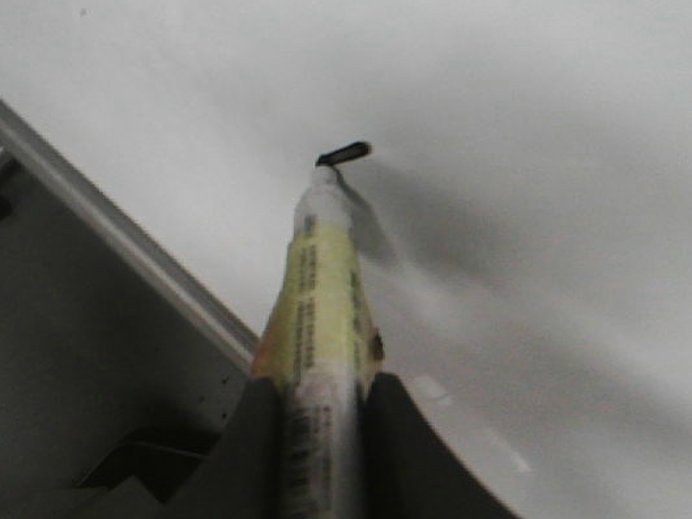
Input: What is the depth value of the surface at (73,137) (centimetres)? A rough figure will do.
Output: Depth: 24 cm.
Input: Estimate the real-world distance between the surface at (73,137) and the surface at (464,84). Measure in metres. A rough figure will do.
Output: approx 0.16 m
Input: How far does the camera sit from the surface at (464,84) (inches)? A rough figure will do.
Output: Roughly 6 in from the viewpoint.
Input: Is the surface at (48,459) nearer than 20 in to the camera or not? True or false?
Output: False
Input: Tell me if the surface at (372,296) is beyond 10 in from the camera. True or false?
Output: False
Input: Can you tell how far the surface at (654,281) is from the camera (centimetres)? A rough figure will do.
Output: Roughly 14 cm.
